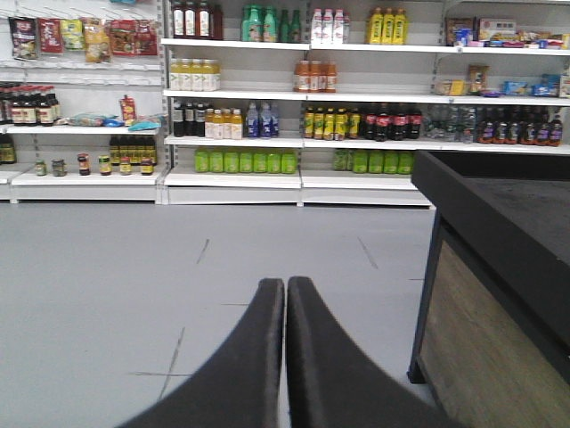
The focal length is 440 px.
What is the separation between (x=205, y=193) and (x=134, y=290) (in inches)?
41.57

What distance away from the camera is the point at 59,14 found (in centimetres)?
280.3

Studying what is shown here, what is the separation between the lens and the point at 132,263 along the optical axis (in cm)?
208.5

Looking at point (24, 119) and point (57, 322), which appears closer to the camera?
point (57, 322)

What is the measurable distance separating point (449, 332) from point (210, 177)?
2.025 meters

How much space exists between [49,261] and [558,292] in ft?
6.837

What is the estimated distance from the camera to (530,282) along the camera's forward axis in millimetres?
700

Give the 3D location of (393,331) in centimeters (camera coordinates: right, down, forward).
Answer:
(41.1, 48.9, 165.7)

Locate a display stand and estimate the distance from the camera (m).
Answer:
(499, 303), 0.913 m

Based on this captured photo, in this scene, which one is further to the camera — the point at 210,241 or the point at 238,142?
the point at 238,142

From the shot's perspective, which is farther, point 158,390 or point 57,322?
point 57,322

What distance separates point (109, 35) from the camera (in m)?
2.815

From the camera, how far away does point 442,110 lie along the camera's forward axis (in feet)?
9.831

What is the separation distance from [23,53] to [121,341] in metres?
2.171

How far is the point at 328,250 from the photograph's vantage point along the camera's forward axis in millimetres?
2283

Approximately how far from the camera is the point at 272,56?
291.5 centimetres

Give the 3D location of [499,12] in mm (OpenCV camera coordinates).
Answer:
(1377, -1198, 2832)

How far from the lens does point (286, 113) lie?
3.066 m
